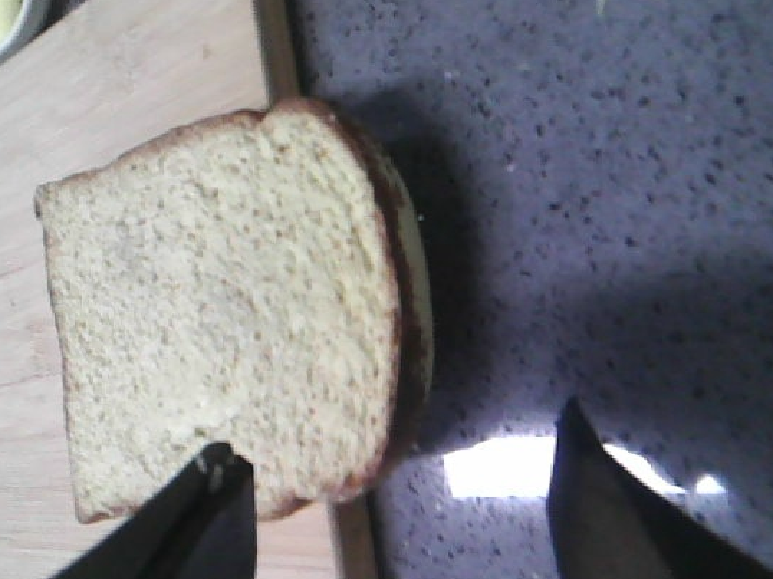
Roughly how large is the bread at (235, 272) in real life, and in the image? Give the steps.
Real size ≈ 11.0 cm
Endpoints: (215, 118), (268, 518)
Apparent size = √((268 − 215)² + (518 − 118)²) = 403 px
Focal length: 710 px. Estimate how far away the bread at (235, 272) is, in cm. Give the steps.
Distance from the camera = focal length × real size ÷ apparent size = 710 × 11.0 ÷ 403 = 19.4 cm
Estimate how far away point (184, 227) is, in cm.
20.7
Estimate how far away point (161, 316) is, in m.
0.214
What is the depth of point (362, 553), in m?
0.204
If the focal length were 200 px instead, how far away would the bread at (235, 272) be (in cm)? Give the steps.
Distance from the camera = focal length × real size ÷ apparent size = 200 × 11.0 ÷ 403 = 5.5 cm
